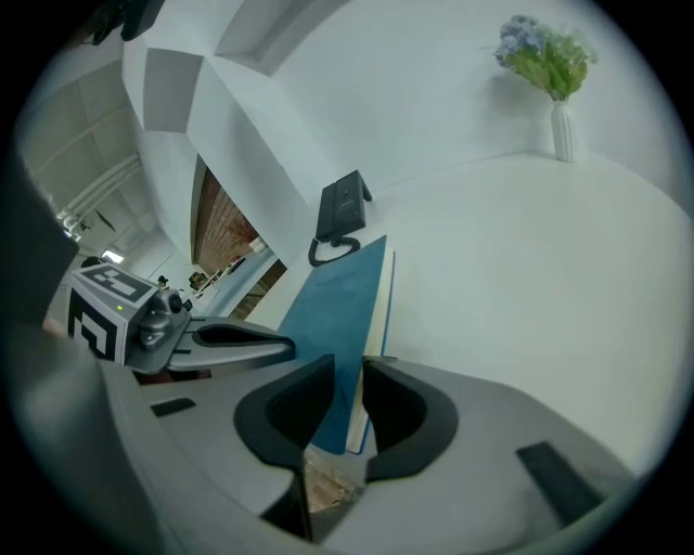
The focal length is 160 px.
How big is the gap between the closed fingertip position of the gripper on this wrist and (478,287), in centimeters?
12.3

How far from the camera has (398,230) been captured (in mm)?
250

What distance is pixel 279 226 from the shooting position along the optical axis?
0.58 meters

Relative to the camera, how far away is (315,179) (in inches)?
18.36

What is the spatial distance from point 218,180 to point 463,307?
0.88 metres

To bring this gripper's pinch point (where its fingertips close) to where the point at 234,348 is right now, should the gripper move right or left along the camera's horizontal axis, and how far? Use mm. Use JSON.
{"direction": "left", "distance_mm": 84}

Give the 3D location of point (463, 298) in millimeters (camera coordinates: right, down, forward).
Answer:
(93, 18, 118)

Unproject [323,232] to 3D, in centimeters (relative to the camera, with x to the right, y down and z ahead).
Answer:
(-5.7, -9.7, 35.4)

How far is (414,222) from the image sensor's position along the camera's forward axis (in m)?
0.24

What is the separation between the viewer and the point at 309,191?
450 mm

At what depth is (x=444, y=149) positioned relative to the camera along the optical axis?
331mm

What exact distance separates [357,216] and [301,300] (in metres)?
0.20

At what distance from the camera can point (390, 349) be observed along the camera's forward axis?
0.12 metres

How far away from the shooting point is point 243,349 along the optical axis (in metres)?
0.11

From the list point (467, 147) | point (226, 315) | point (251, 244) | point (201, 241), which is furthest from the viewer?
point (201, 241)

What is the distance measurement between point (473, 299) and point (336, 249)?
24.8 cm

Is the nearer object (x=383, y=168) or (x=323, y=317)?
(x=323, y=317)

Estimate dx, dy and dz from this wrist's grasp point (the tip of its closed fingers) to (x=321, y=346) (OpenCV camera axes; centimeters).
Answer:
(-1.8, 0.9, 3.1)

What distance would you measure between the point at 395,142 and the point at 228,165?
571mm

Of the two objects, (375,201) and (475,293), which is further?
(375,201)

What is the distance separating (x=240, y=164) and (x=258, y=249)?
545 millimetres

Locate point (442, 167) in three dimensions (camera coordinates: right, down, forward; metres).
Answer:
(0.257, -0.300, 0.368)

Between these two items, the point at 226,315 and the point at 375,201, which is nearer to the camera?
the point at 375,201

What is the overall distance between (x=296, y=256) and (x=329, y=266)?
48.0 centimetres

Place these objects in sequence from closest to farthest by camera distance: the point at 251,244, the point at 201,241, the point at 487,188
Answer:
the point at 487,188 → the point at 251,244 → the point at 201,241

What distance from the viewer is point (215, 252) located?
1850 mm

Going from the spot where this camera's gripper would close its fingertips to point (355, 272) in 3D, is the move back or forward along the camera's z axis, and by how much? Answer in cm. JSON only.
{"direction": "forward", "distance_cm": 8.0}
